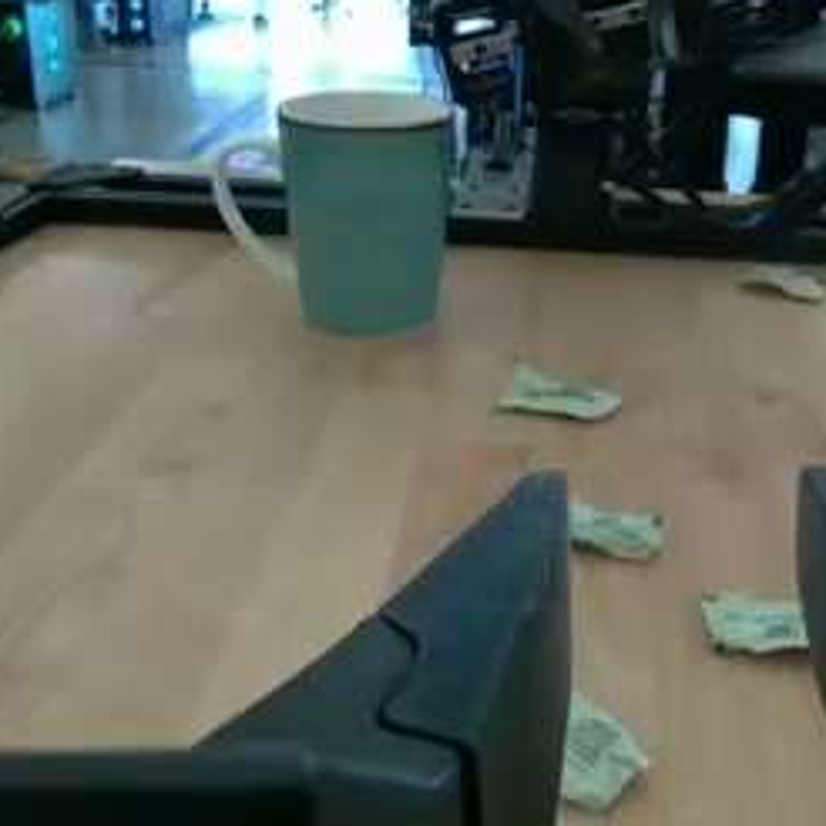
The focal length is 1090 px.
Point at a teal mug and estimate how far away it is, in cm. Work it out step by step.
Position in the image: (360, 146)
Edge pixels: (330, 95), (330, 330)
Apparent size = 330 - 95 = 235 px
True size ≈ 12.7 cm
Distance = focal length * true size / apparent size = 1090 * 12.7 / 235 = 58.9 cm
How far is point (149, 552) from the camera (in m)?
0.399
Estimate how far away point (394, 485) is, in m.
0.455
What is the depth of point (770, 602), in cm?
39.2
